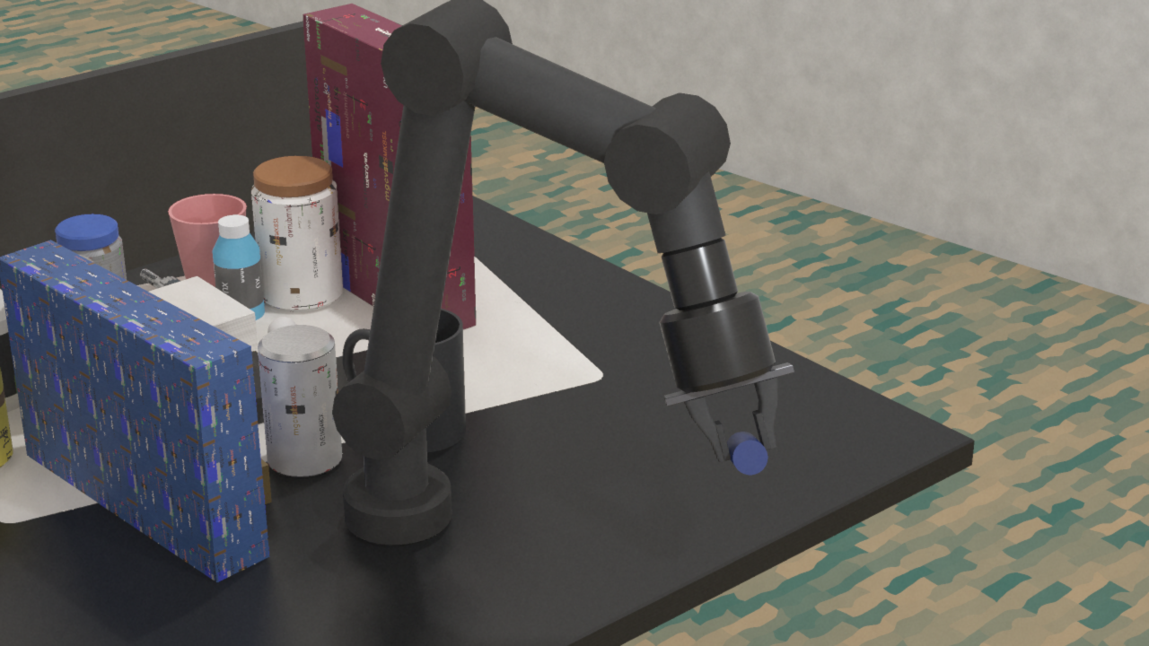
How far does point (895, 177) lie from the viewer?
4153mm

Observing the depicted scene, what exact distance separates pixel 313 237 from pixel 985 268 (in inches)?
91.59

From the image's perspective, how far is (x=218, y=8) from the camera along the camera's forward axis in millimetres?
5575

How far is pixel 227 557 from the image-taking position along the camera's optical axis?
1.548m

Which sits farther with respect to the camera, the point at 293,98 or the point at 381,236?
the point at 293,98

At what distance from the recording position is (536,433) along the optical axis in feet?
5.783

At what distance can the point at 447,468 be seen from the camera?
170.8cm

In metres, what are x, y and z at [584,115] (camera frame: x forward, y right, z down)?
(1.398, 0.007, -0.150)

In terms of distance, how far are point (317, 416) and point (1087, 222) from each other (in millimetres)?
2550

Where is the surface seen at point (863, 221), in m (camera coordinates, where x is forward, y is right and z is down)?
(4.214, 0.632, -0.222)

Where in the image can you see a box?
[138,406]

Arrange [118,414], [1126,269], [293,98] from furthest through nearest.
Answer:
[1126,269] → [293,98] → [118,414]

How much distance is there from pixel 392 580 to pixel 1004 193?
105.55 inches

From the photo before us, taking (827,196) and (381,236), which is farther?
(827,196)

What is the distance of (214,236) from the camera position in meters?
1.981

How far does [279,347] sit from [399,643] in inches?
12.12

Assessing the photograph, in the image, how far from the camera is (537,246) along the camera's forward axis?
2.134m

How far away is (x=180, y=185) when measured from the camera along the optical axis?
94.38 inches

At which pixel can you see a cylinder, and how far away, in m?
(747,453), 1.417 m
